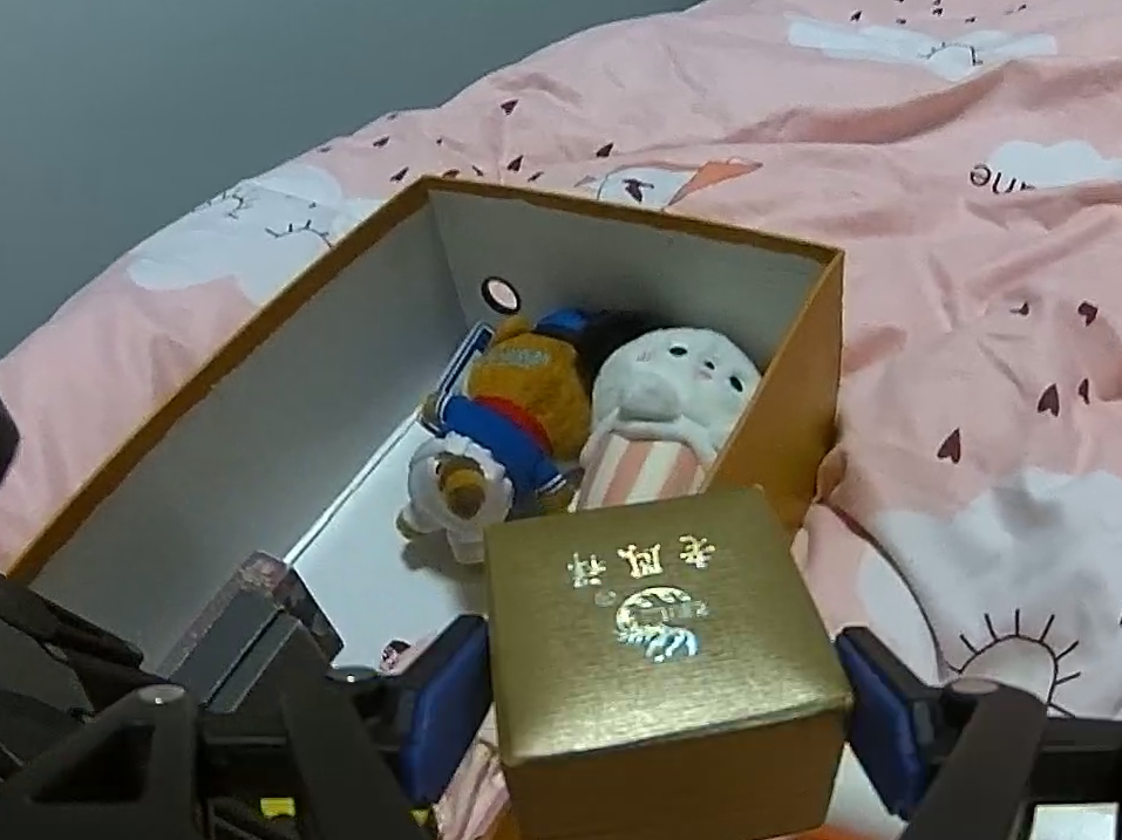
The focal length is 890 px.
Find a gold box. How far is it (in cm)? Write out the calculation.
Pixel: (671, 697)
Edges: (496, 705), (831, 649)
Apparent size = sqrt((831 - 496)^2 + (705 - 649)^2) = 340 px
Actual size: about 5.1 cm
Distance from the camera = focal length * actual size / apparent size = 890 * 5.1 / 340 = 13.3 cm
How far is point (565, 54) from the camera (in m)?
0.70
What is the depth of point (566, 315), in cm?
41.3
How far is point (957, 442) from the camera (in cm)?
34.4
